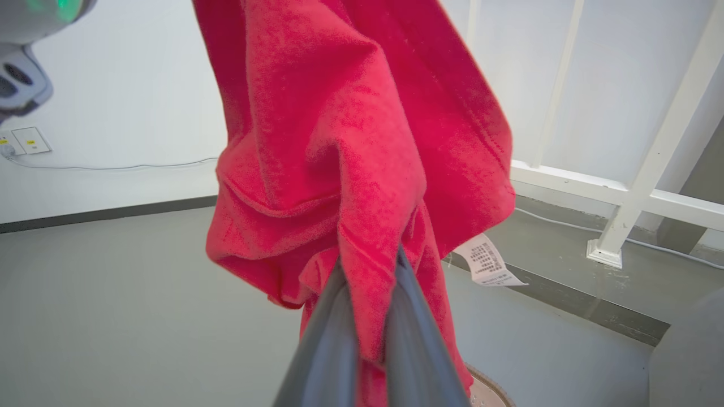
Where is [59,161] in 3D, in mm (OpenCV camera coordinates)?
(-980, -127, 840)

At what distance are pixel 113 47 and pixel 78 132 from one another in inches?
11.65

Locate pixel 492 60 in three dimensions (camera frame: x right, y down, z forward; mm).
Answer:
(386, -420, 817)

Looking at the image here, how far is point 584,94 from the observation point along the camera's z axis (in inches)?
28.44

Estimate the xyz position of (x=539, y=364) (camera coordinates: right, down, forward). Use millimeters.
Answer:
(339, 315, 522)

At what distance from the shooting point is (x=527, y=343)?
1.824 feet

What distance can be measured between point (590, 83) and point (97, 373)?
1305 mm

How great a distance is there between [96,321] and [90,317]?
27 mm

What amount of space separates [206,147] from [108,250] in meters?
0.442

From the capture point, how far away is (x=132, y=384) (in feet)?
1.632

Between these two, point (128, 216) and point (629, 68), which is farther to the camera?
point (128, 216)

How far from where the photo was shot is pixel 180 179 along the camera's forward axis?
100.4cm

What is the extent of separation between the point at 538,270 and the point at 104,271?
1.129m

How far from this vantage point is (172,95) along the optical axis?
858 millimetres

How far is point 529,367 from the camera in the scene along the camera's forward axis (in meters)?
0.519

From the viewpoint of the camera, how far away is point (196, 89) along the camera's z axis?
2.851ft

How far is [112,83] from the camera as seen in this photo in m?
0.790

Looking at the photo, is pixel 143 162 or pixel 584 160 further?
pixel 143 162

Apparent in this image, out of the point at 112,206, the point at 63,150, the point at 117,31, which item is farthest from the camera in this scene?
the point at 112,206

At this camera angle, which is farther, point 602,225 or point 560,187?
point 602,225

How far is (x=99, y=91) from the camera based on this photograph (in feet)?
2.586

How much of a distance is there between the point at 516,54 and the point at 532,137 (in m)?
0.246

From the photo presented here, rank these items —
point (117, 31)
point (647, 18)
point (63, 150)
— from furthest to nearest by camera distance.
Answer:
point (63, 150) > point (117, 31) > point (647, 18)
